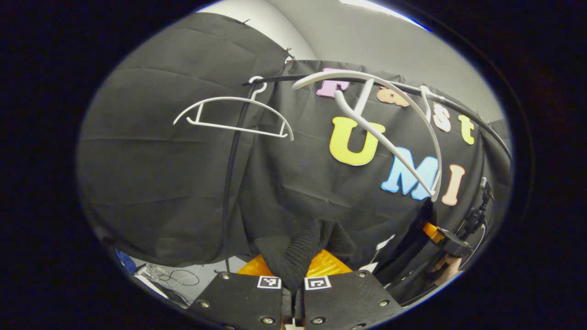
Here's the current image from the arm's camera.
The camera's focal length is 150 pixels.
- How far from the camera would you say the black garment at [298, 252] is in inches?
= 3.3
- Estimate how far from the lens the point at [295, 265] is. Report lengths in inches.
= 2.9
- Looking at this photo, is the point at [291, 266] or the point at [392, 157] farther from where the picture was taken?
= point at [392, 157]
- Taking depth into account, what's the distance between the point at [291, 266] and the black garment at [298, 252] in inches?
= 0.5
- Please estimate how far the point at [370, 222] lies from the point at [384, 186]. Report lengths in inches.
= 9.0
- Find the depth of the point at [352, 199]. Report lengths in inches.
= 27.5
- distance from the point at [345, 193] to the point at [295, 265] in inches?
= 27.6
